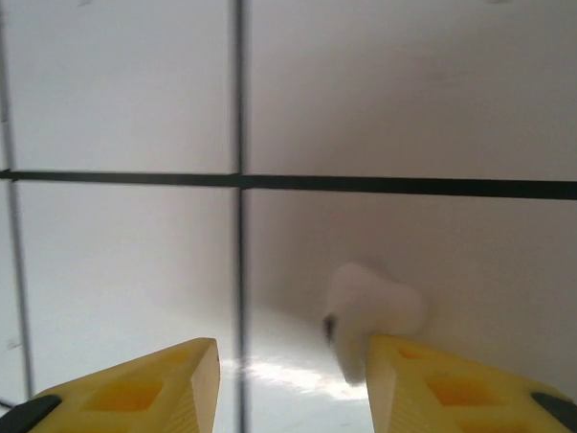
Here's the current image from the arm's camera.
**Question:** Which is at a greater distance from the camera, the tiled floor at (122, 98) or the loose earbud at (372, 310)? Answer in a sentence.
**Answer:** Between the tiled floor at (122, 98) and the loose earbud at (372, 310), the one lying at greater depth is the tiled floor.

**Question:** Which is closer to the camera if you compare the spot at pixel (187, 383) and the spot at pixel (301, 21)? Answer in a sentence.
**Answer:** Out of the spot at pixel (187, 383) and the spot at pixel (301, 21), closest to the camera is the spot at pixel (187, 383).

**Question:** how far the loose earbud at (372, 310) from the tiled floor at (122, 98)
Give it in cm. No need to be exact. Answer in a sentence.
**Answer:** The distance separating the loose earbud at (372, 310) and the tiled floor at (122, 98) is roughly 10 cm.

**Question:** Work out how far the spot at pixel (39, 383) is from the camera's viewpoint. Give it in cm. No need to be exact. Answer in a sentence.
**Answer:** The camera is separated from the spot at pixel (39, 383) by 15 cm.

**Question:** How far away does the spot at pixel (493, 333) sit from the point where this was shot in cm? No need to be exact. Answer in a sentence.
**Answer:** From the look of it, the spot at pixel (493, 333) is 9 cm from the camera.

**Question:** How far from the camera would you say the spot at pixel (328, 121) is in cm? No need to be exact. Answer in a sentence.
**Answer:** The spot at pixel (328, 121) is at a depth of 10 cm.

**Question:** What's the depth to the spot at pixel (391, 146) in cm? No need to be exact. Answer in a sentence.
**Answer:** The z-distance from the camera to the spot at pixel (391, 146) is 9 cm.

